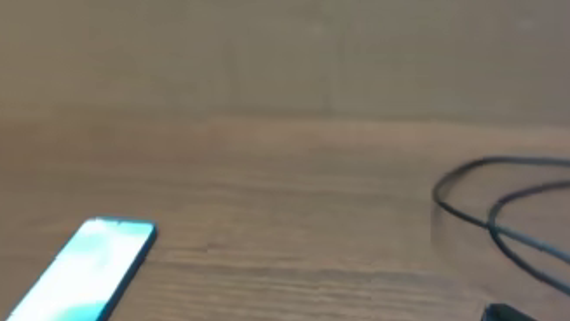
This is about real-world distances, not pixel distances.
How much distance lies between the spot at pixel (58, 286) and the spot at pixel (288, 136), point to point?
Answer:
12.1 inches
Find the depth of the spot at pixel (481, 81).
Answer:
24.2 inches
depth of the spot at pixel (138, 7)
Answer:
27.1 inches
closest to cam between the spot at pixel (440, 112) and the spot at pixel (58, 286)?
Answer:
The spot at pixel (58, 286)
From the camera, how far is the spot at pixel (288, 136)?
Answer:
25.4 inches
Estimate how far from the lens the spot at pixel (375, 133) is.
Answer:
24.9 inches
How far is the spot at pixel (368, 292) from where the picture was taken?
Answer:
16.7 inches
